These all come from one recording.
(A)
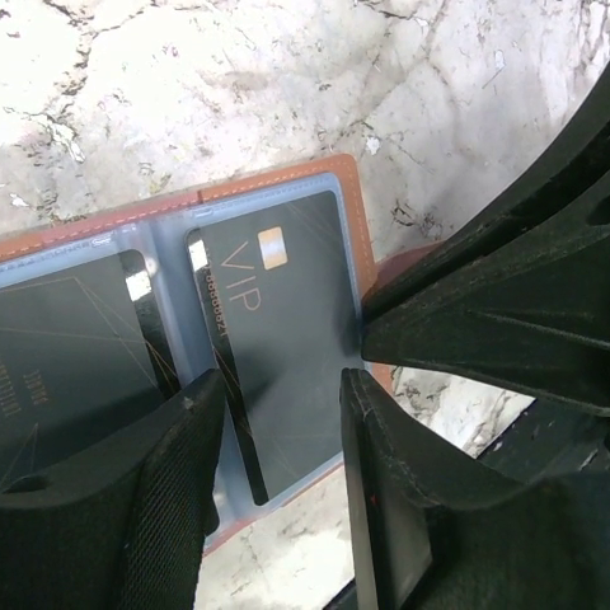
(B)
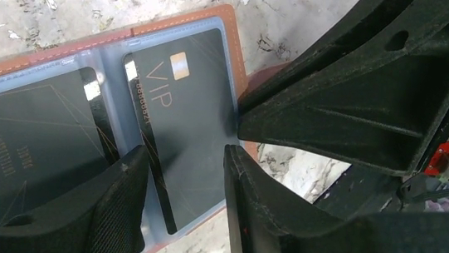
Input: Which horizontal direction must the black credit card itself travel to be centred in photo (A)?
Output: right
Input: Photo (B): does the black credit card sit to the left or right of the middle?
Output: left
